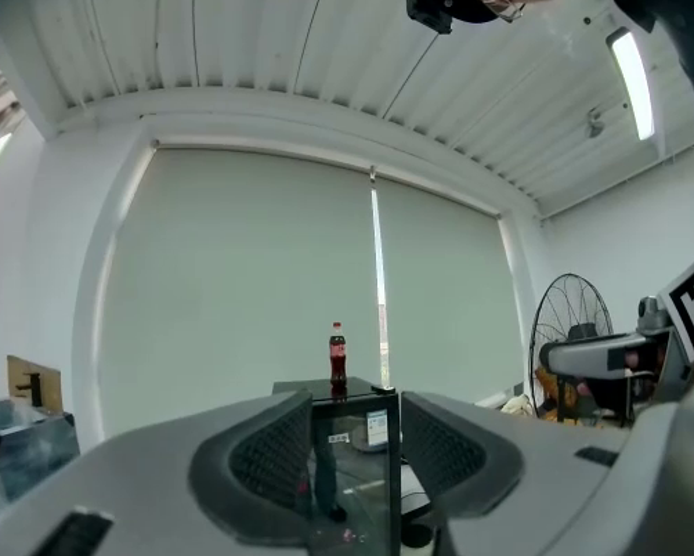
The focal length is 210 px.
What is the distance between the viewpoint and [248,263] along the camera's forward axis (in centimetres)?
111.4

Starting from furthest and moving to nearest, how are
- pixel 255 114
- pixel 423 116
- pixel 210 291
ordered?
pixel 423 116, pixel 255 114, pixel 210 291

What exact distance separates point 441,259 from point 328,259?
37.07 inches

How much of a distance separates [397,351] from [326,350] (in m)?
0.46

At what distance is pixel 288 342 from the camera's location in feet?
3.50

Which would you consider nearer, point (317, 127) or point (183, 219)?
point (183, 219)

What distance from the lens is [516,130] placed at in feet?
4.55

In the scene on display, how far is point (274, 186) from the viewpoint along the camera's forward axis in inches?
51.15

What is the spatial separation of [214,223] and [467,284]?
193.0cm

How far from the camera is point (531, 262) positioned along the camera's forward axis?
6.146 ft

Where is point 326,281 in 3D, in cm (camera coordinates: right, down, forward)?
(-12.0, 2.0, 123.3)

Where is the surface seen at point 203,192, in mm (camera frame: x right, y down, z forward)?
(-896, -543, 1136)

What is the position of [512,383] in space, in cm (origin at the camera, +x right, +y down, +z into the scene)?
(162.2, 102.3, 154.0)

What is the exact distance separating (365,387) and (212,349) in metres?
0.81

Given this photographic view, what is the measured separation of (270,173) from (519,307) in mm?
2658

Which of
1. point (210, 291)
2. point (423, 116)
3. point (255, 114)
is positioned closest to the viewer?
point (210, 291)

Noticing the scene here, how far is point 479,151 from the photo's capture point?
5.578 ft

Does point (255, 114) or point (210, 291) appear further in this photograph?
point (255, 114)

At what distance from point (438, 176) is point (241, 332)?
1968mm

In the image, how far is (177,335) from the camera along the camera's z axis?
0.89 m

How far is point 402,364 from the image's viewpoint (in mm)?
1239

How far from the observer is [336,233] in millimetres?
1346
